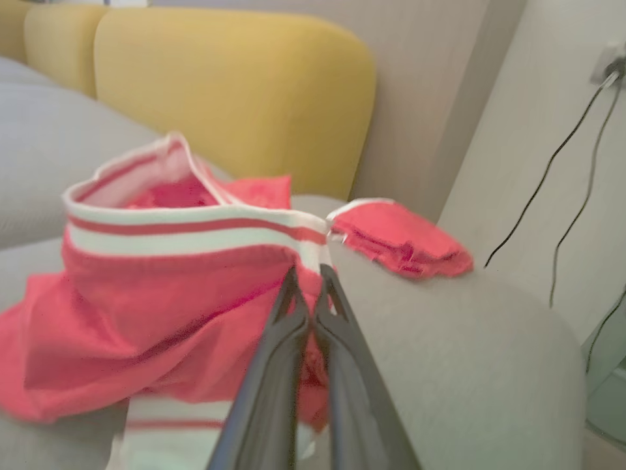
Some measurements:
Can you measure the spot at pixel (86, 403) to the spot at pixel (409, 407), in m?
0.200 meters
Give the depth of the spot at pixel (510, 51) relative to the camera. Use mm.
824 millimeters
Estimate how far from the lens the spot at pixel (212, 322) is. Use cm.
13.3 centimeters
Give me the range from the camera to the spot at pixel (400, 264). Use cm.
38.7 centimeters
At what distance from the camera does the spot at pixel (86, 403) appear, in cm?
14.1 centimeters
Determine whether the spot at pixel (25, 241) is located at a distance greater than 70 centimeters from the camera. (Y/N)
N
